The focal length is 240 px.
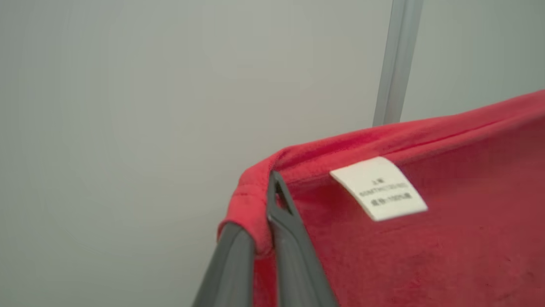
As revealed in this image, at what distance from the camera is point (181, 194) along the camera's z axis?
36.0cm

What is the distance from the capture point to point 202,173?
1.189 ft

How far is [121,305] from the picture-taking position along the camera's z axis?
0.380 meters

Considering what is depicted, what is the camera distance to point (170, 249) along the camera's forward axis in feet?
1.225

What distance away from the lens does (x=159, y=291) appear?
38.1 cm

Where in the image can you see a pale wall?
(101, 120)

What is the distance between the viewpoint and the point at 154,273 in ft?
1.245

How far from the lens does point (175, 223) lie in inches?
14.45

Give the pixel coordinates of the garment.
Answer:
(445, 249)

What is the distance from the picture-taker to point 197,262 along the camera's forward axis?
0.367 m
